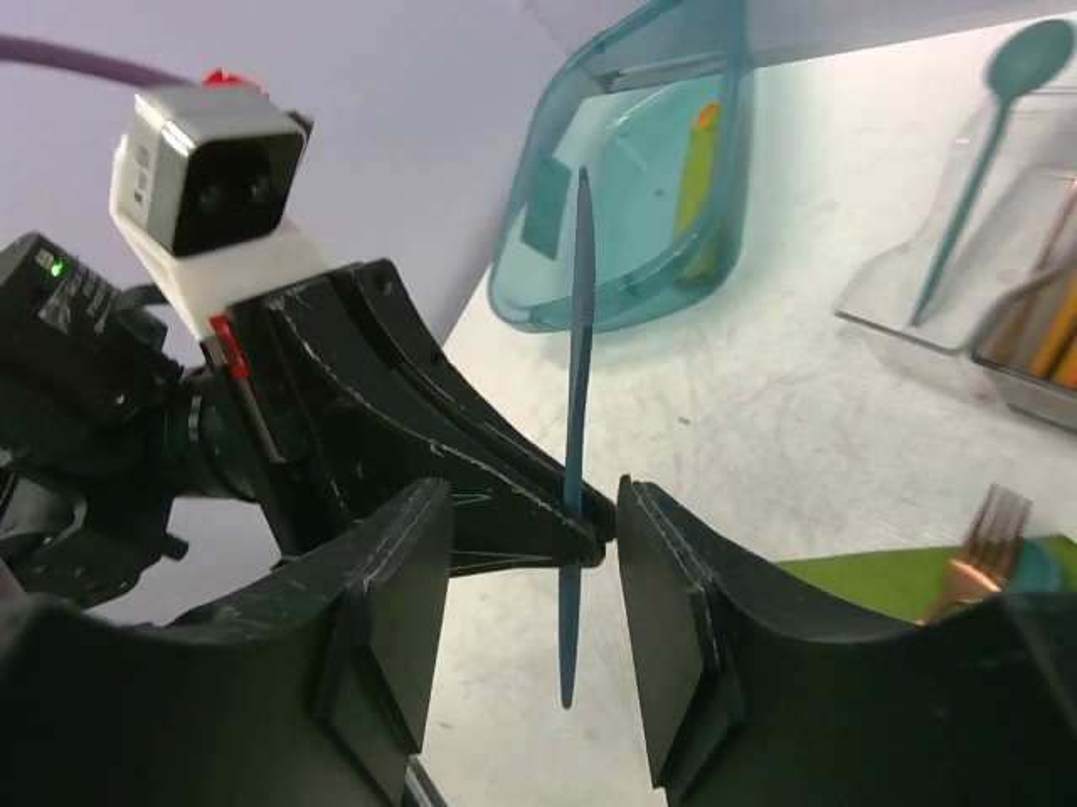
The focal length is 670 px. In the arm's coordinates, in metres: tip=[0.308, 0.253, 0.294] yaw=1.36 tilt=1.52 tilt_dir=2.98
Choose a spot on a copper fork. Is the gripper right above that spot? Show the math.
Copper fork: pixel (978, 572)
Where the gripper would land: (934, 697)
Error right in the image ~ 0.040 m
Error up in the image ~ 0.052 m
Image right, in the arm's axes = (cos(yaw), sin(yaw)) = (cos(1.36), sin(1.36)) = (0.209, 0.978)
Image up, in the arm's axes = (-sin(yaw), cos(yaw)) = (-0.978, 0.209)
Move = error right * image right + error up * image up = 0.040 * (0.209, 0.978) + 0.052 * (-0.978, 0.209) = (-0.042, 0.050) m
Target = tip + move = (0.308, 0.253) + (-0.042, 0.050) = (0.266, 0.303) m
Distance to move = sqrt((-0.042)**2 + 0.050**2) = 0.065 m
Lined up (within 0.02 m)? 0.065 >= 0.02, so no
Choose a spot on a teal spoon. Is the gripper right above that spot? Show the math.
Teal spoon: pixel (1037, 51)
Where the gripper would land: (934, 697)
Error right in the image ~ 0.172 m
Error up in the image ~ 0.296 m
Image right, in the arm's axes = (cos(yaw), sin(yaw)) = (cos(1.36), sin(1.36)) = (0.209, 0.978)
Image up, in the arm's axes = (-sin(yaw), cos(yaw)) = (-0.978, 0.209)
Move = error right * image right + error up * image up = 0.172 * (0.209, 0.978) + 0.296 * (-0.978, 0.209) = (-0.254, 0.230) m
Target = tip + move = (0.308, 0.253) + (-0.254, 0.230) = (0.054, 0.483) m
Distance to move = sqrt((-0.254)**2 + 0.230**2) = 0.343 m
Lined up (within 0.02 m)? 0.343 >= 0.02, so no
